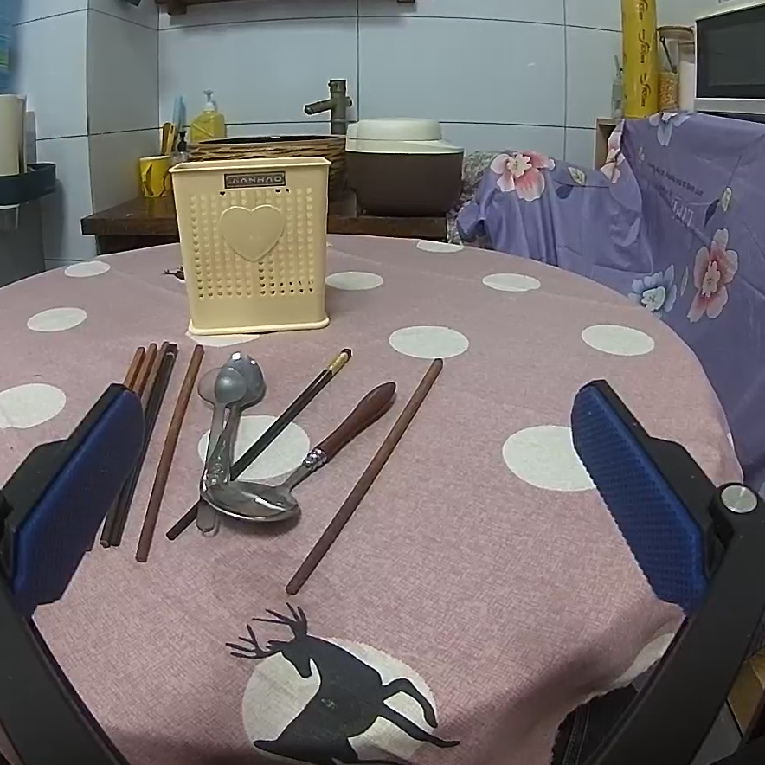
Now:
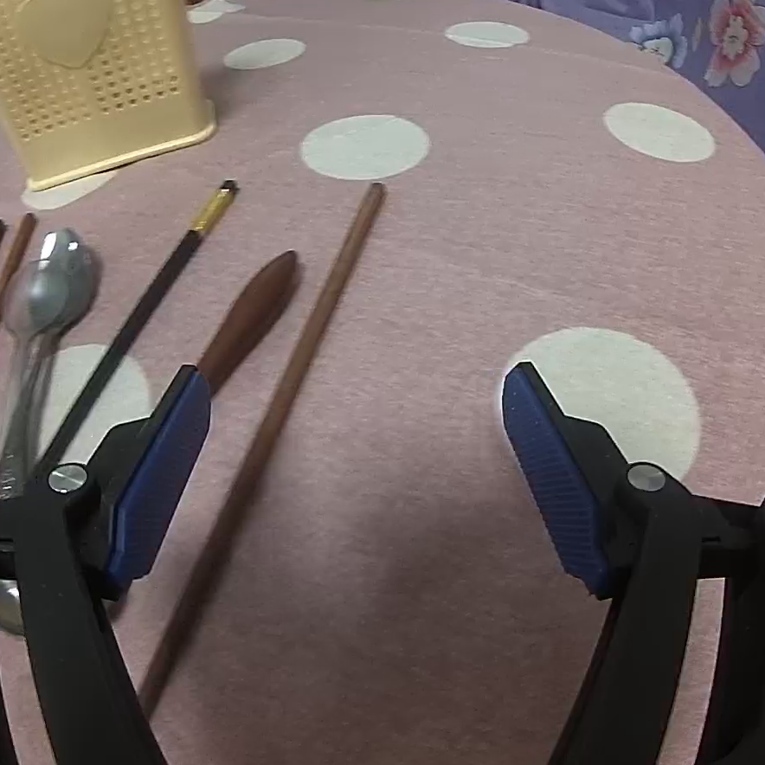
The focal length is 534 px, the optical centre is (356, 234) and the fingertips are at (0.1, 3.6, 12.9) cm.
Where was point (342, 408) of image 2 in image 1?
[421, 450]
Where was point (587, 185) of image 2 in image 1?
[563, 369]
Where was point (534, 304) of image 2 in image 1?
[524, 416]
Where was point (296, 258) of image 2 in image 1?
[394, 387]
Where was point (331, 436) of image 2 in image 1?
[415, 460]
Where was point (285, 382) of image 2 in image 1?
[389, 439]
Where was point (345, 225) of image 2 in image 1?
[419, 377]
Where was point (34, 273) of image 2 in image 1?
[224, 373]
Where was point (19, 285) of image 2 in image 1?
[212, 378]
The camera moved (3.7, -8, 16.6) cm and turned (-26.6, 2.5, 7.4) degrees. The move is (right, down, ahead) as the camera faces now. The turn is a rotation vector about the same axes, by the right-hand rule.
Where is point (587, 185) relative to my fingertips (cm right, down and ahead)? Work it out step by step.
Same point in image 1: (563, 369)
Lens distortion: too large to triangulate
Depth by eye ≈ 24.4 cm
Right of the camera ≈ 11.3 cm
Down from the camera ≈ -2.4 cm
Offset = (right, down, depth) − fingertips = (11.3, -2.4, 24.4) − (0.1, 3.6, 12.9) = (11.2, -6.0, 11.5) cm
Would closing now pinch that exact spot? no
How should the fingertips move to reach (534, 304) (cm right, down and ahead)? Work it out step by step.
Same point in image 1: (524, 416)
Lens distortion: too large to triangulate
Depth by eye ≈ 19.0 cm
Right of the camera ≈ 6.6 cm
Down from the camera ≈ 2.6 cm
Offset = (right, down, depth) − fingertips = (6.6, 2.6, 19.0) − (0.1, 3.6, 12.9) = (6.5, -1.0, 6.1) cm
Would closing now pinch that exact spot? no
